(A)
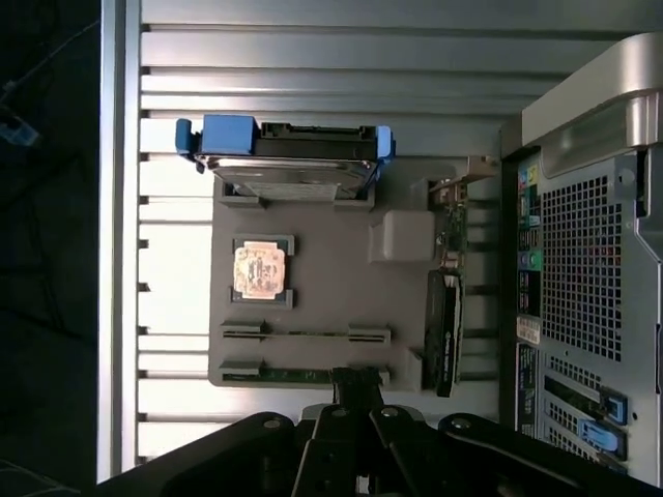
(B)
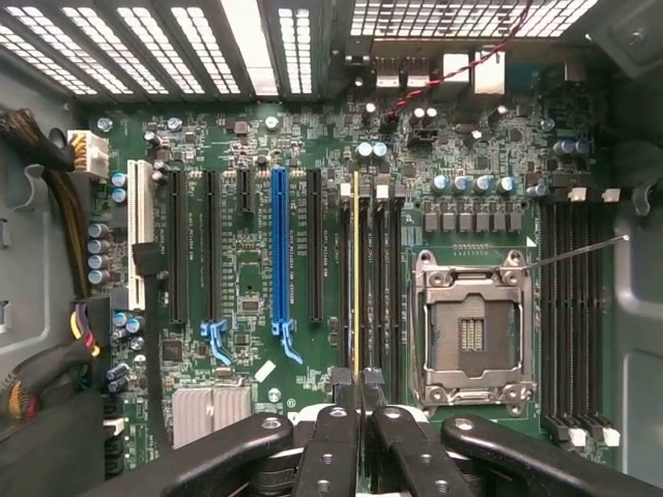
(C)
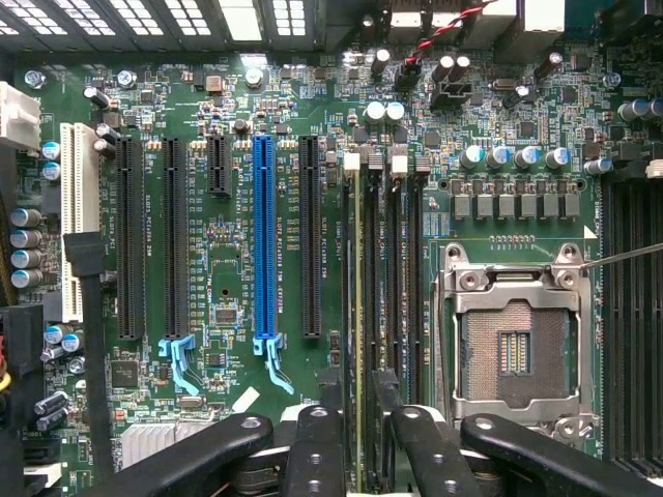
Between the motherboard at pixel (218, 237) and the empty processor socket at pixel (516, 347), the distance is 14.9 cm.
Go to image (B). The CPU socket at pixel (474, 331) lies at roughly 24.9 cm from the camera.
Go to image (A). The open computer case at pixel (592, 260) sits 26.1 cm from the camera.
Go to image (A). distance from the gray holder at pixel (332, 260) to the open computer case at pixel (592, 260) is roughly 19.6 cm
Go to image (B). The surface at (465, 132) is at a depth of 25.0 cm.
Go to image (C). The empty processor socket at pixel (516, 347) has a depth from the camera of 19.2 cm.
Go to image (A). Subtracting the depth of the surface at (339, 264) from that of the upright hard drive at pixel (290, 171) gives -13.5 cm.
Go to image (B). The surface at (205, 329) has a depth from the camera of 23.1 cm.
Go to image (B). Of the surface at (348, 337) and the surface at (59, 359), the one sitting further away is the surface at (348, 337).
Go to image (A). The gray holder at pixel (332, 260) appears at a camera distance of 36.4 cm.
